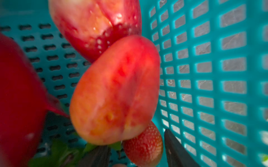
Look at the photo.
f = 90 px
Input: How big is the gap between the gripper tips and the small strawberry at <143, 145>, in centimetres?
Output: Roughly 2.1 cm
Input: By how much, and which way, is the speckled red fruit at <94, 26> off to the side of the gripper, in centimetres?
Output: Left by 2.3 cm
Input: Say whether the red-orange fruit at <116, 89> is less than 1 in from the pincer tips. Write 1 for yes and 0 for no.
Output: 0
